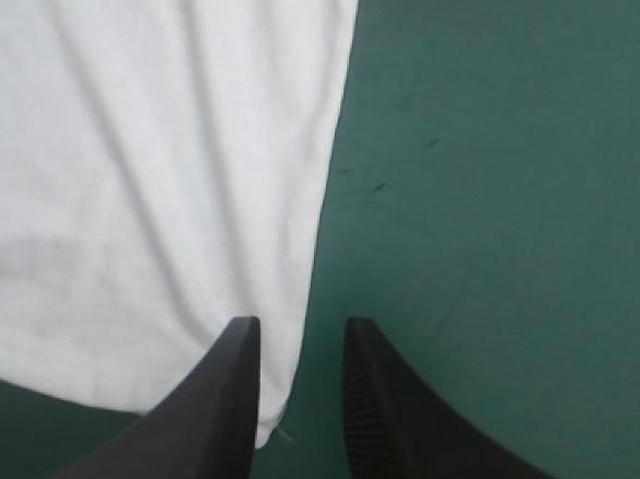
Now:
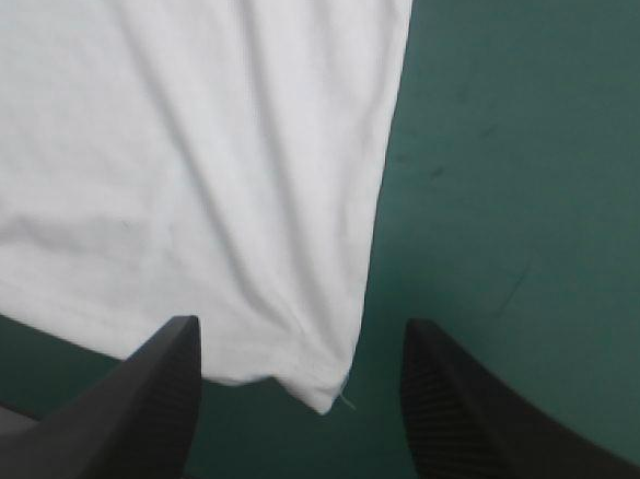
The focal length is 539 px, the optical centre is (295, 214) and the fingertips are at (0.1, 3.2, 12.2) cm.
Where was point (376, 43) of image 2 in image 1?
[321, 45]
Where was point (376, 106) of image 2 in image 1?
[320, 114]
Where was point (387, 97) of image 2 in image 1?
[331, 105]
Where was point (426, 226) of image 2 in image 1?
[367, 245]
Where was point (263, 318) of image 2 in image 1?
[200, 346]
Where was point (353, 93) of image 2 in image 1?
[297, 100]
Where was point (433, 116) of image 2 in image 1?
[376, 128]
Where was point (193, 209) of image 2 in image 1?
[129, 227]
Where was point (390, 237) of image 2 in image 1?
[331, 257]
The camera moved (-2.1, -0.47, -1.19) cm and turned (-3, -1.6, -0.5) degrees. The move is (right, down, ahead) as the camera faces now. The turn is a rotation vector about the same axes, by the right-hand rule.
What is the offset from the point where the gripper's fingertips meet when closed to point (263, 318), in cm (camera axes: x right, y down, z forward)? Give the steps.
Same point in image 1: (200, 346)
Lens distortion: small
With the camera's turn undone = (200, 346) rotated by (3, 1.6, 0.5) degrees = (215, 315)
Shift in x = 215 - 263 = -48 px
Pixels from centre = 215 - 295 = -80 px
Depth = (focal length * move right - pixels from centre * move ahead) / shift = (539 * (-2.1) - (-80) * (-1.19)) / (-48) = (-1131.9 - 95.2) / (-48) = -1227.1 / (-48) = 25.6 cm
Right of the camera = (x - centre x) * depth / focal length = (263 - 295) * 25.6 / 539 = -1.5 cm
Down from the camera = (y - centre y) * depth / focal length = (318 - 214) * 25.6 / 539 = 4.9 cm
From the fingertips = (right, down, depth) - fingertips = (-1.5, 4.9, 25.6) - (0.1, 3.2, 12.2) = (-1.6, 1.7, 13.4) cm
Between the fingers? no
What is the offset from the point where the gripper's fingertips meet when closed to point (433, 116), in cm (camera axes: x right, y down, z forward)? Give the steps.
Same point in image 1: (376, 128)
Lens distortion: small
With the camera's turn undone = (376, 128) rotated by (3, 1.6, 0.5) degrees = (393, 99)
Shift in x = 393 - 433 = -40 px
Pixels from centre = 393 - 295 = 98 px
Depth = (focal length * move right - pixels from centre * move ahead) / shift = (539 * (-2.1) - 98 * (-1.19)) / (-40) = (-1131.9 - (-116.62)) / (-40) = -1015.28 / (-40) = 25.4 cm
Right of the camera = (x - centre x) * depth / focal length = (433 - 295) * 25.4 / 539 = 6.5 cm
Down from the camera = (y - centre y) * depth / focal length = (116 - 214) * 25.4 / 539 = -4.6 cm
From the fingertips = (right, down, depth) - fingertips = (6.5, -4.6, 25.4) - (0.1, 3.2, 12.2) = (6.4, -7.8, 13.2) cm
Between the fingers? no
